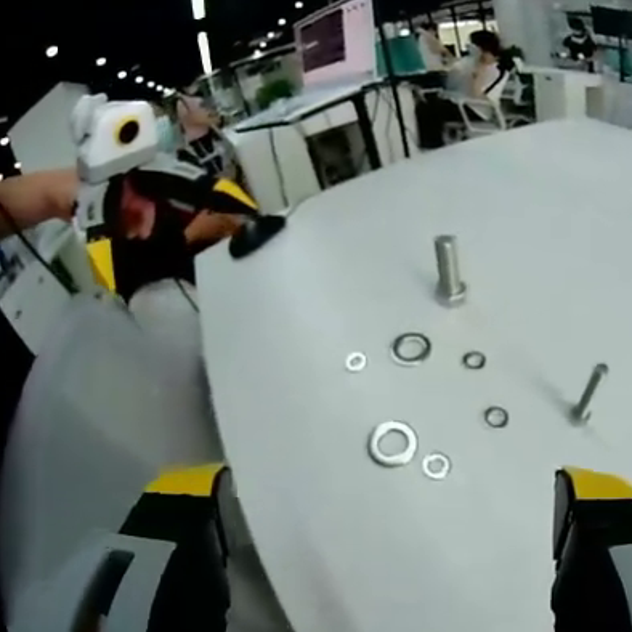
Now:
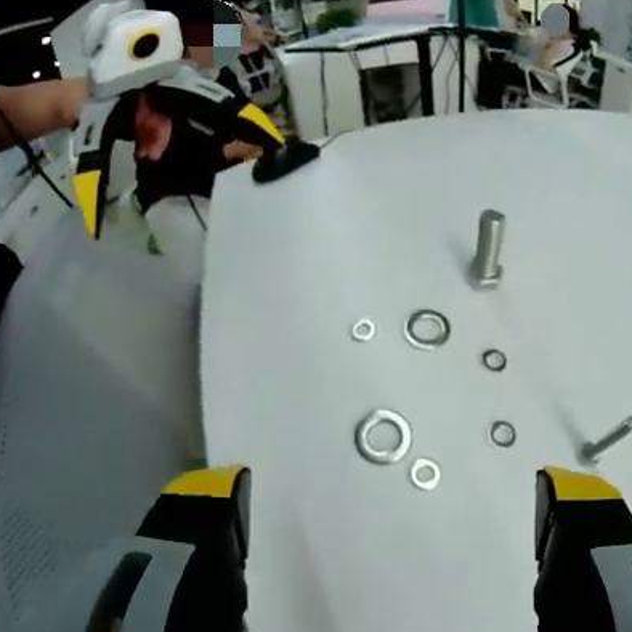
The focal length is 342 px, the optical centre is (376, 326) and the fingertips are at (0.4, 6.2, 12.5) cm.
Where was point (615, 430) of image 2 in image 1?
[589, 382]
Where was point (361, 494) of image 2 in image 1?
[382, 496]
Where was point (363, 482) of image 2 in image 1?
[378, 484]
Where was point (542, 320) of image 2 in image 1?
[510, 317]
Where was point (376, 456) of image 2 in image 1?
[388, 460]
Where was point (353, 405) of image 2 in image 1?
[360, 424]
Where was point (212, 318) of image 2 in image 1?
[220, 381]
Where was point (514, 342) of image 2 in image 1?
[489, 342]
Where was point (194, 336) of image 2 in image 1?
[206, 402]
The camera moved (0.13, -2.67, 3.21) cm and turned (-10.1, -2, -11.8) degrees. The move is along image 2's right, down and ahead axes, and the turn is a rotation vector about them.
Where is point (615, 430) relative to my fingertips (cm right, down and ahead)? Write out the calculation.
Match in image 1: (589, 382)
Lens distortion: too large to triangulate
Depth ≈ 14.6 cm
Right of the camera ≈ 12.9 cm
Down from the camera ≈ 5.7 cm
Offset = (right, down, depth) - fingertips = (12.9, 5.7, 14.6) - (0.4, 6.2, 12.5) = (12.5, -0.5, 2.1) cm
Would the fingertips close on that exact spot? no
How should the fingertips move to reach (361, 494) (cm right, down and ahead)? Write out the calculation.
Match in image 1: (382, 496)
Lens distortion: large, but it mostly cancels out here
Corrected for the turn = (382, 496) rotated by (10.1, 2, 11.8) degrees = (366, 426)
Parallax in y = 426 - 494 = -68 px
Pixels from centre = 426 - 326 = 100 px
Depth = (focal length · move down - pixels from centre · move ahead) / parallax = (342 · (-2.67) - 100 · 3.21) / (-68) = (-913.14 - 321) / (-68) = -1234.14 / (-68) = 18.1 cm
Right of the camera ≈ -0.9 cm
Down from the camera ≈ 9.8 cm
Offset = (right, down, depth) - fingertips = (-0.9, 9.8, 18.1) - (0.4, 6.2, 12.5) = (-1.3, 3.6, 5.6) cm
Would the fingertips close on that exact spot? no
